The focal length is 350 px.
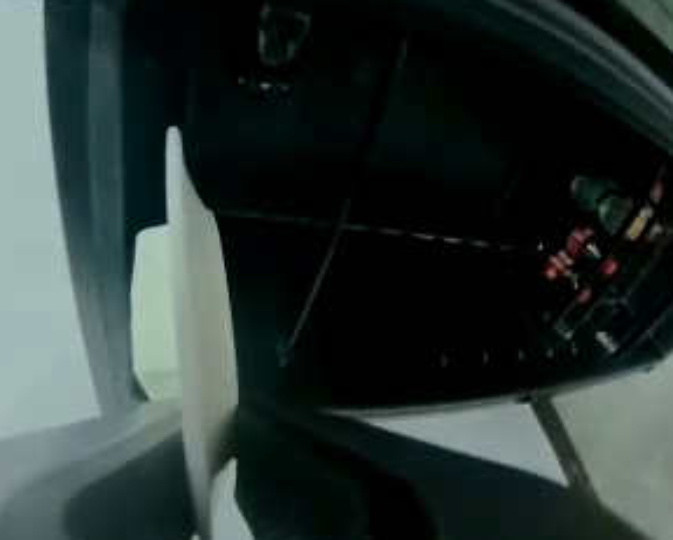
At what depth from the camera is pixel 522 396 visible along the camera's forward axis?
435mm

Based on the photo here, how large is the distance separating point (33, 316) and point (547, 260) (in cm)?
102.3

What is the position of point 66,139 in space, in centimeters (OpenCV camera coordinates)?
(-11.5, -5.7, 11.7)

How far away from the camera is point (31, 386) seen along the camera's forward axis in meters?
0.523

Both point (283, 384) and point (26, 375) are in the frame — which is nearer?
point (283, 384)

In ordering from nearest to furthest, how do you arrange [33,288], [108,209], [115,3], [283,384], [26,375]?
[115,3] → [108,209] → [283,384] → [26,375] → [33,288]

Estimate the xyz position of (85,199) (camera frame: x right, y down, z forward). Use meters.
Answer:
(-0.120, -0.033, 0.139)

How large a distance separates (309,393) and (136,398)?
162 mm

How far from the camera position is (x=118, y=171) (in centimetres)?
13.5

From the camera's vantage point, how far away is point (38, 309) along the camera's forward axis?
63.3cm

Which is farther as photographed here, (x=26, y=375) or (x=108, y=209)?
(x=26, y=375)

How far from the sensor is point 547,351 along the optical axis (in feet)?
1.577

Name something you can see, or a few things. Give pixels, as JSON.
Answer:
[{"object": "plate", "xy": [197, 342]}]

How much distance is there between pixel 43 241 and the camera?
63.4cm

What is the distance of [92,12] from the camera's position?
0.088m

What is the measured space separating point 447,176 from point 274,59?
1.175ft

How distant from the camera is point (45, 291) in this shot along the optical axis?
67.0 cm

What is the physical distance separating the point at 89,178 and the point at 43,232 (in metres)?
0.729
